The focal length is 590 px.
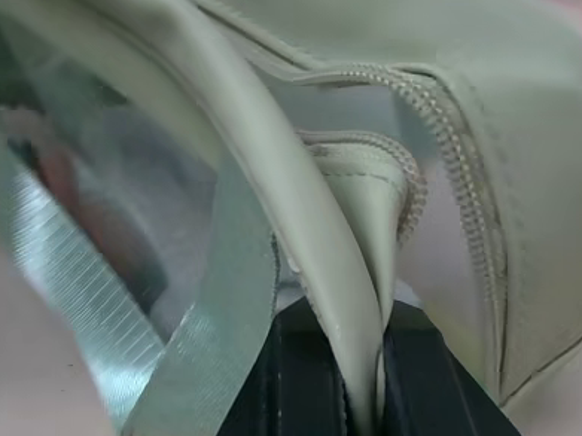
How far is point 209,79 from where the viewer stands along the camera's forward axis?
87 mm

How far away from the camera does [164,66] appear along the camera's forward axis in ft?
0.329

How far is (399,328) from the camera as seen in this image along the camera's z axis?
73 mm

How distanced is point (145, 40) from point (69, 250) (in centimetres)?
11.0

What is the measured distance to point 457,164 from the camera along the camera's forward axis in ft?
0.281

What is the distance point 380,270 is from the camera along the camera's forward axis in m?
0.078

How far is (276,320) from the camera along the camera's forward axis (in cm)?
7.6

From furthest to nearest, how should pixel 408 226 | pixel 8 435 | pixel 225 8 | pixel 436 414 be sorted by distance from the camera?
1. pixel 8 435
2. pixel 225 8
3. pixel 408 226
4. pixel 436 414

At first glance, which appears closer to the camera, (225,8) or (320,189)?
(320,189)

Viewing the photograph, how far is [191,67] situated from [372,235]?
38mm

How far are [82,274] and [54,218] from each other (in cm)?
2.2

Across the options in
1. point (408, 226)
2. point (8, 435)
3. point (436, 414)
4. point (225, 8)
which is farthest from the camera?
point (8, 435)

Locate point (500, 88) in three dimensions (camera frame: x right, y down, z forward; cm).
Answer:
(3.2, -2.0, 9.1)

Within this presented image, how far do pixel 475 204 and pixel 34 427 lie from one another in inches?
7.08

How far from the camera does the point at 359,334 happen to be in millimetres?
70

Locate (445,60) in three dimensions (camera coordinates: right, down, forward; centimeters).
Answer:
(2.6, -2.6, 9.9)

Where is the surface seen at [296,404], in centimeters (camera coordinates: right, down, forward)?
(0.1, 2.0, 6.2)

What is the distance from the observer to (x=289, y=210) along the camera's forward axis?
0.076 m

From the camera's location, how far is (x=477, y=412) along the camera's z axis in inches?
2.47

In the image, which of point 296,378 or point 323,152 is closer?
point 296,378

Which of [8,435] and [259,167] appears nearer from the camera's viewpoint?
[259,167]

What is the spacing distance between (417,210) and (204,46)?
0.040 meters

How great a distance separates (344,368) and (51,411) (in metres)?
0.173
